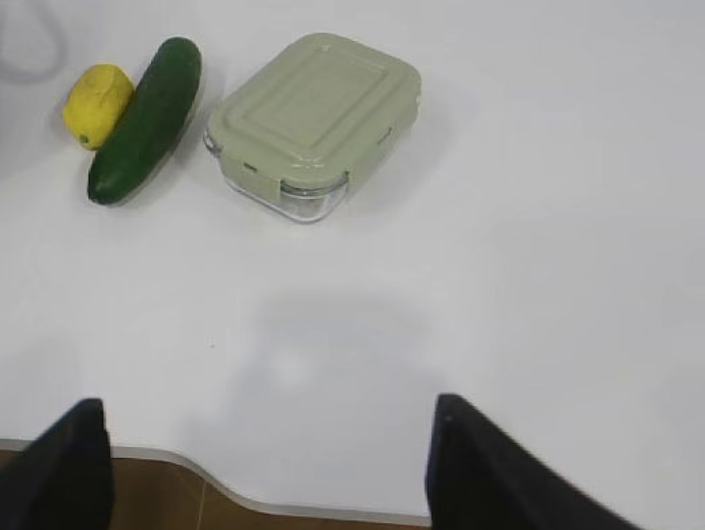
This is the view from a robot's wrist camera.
If the arm must approach the lemon at (101, 94) from the side without crossing over the lid at (313, 116) in the image, should it come from the right or left? -> left
Which direction, right or left as seen by the camera, moves the lid at (313, 116) horizontally farther from the lemon at (101, 94)? -> right
